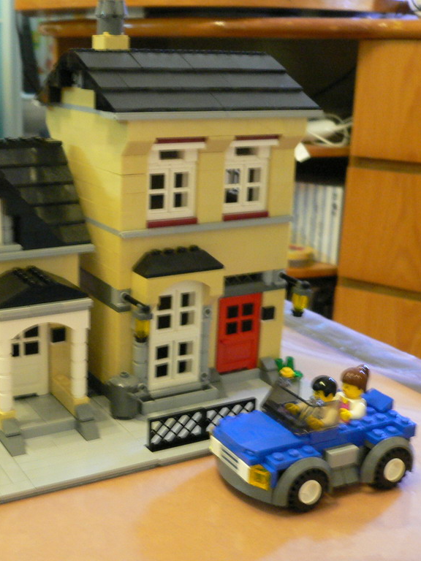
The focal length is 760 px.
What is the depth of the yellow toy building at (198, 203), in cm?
44.2
